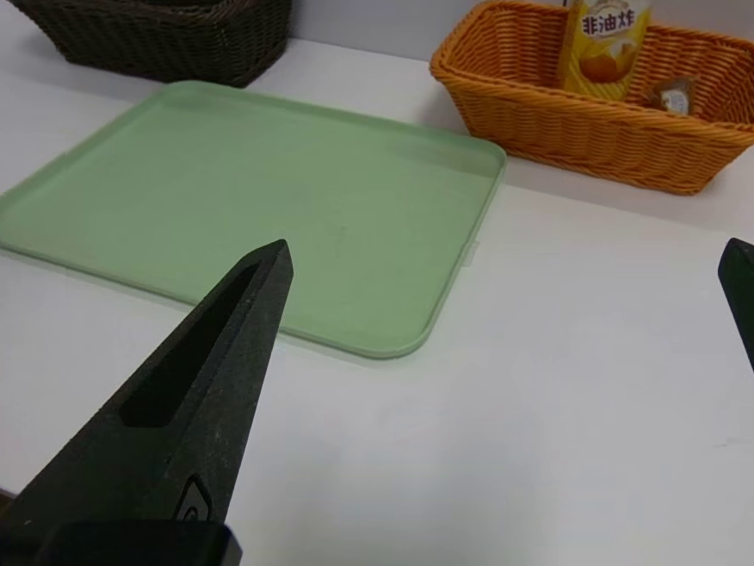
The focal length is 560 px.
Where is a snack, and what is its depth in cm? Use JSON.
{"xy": [594, 5], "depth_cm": 44.3}
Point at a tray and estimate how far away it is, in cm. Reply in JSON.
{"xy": [227, 169], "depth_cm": 50.7}
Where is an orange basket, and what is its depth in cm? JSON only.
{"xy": [621, 141], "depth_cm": 47.2}
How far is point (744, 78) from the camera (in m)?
0.529
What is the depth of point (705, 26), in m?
0.554
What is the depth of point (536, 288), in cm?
42.2
